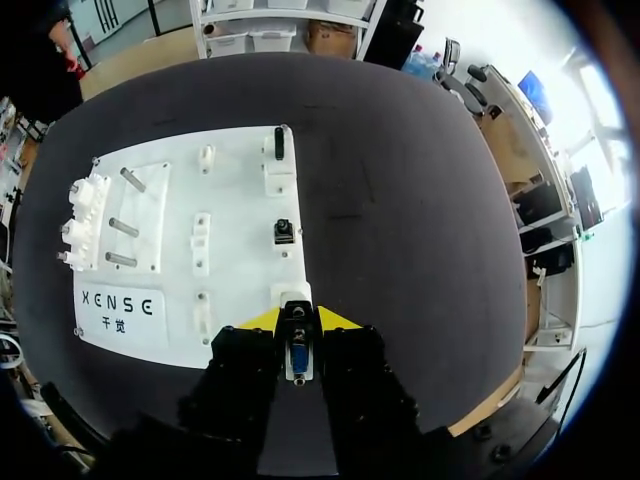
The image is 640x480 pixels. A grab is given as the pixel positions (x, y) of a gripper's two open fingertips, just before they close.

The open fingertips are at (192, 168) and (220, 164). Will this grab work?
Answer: Yes

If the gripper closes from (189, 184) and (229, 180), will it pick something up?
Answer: No

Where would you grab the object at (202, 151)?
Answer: [[193, 158], [222, 160]]

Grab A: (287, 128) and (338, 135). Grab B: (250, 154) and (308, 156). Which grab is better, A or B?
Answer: B

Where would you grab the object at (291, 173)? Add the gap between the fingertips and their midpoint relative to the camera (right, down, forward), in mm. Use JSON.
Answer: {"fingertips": [[251, 155], [305, 152]], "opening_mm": 51, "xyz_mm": [-28, -75, 187]}

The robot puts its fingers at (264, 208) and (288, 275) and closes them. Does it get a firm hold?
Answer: Yes

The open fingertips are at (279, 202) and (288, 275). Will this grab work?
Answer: Yes

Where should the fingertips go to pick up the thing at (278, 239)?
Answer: [[260, 238], [306, 239]]

